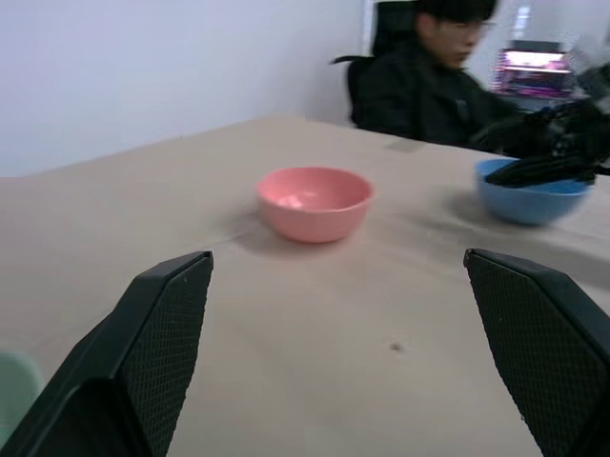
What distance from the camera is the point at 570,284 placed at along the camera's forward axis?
72 millimetres

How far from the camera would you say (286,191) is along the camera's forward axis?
0.459 meters

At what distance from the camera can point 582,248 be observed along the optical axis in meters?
0.400

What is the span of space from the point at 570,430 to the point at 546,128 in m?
0.394

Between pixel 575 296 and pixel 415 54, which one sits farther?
pixel 415 54

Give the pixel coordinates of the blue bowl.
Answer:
(529, 190)

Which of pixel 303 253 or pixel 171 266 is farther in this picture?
pixel 303 253

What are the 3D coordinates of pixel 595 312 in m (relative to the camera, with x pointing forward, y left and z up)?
(0.065, -0.051, -0.014)

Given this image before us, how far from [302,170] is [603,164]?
304 mm

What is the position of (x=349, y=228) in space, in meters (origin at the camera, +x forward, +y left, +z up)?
(0.397, -0.047, 0.001)

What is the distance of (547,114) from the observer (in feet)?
1.226

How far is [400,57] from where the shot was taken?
0.943m

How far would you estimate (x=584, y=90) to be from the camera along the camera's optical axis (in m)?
0.342

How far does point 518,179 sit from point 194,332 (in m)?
0.403

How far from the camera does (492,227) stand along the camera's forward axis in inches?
17.35

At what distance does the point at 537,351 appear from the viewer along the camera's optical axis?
7.2 centimetres

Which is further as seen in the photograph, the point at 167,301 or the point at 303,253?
the point at 303,253
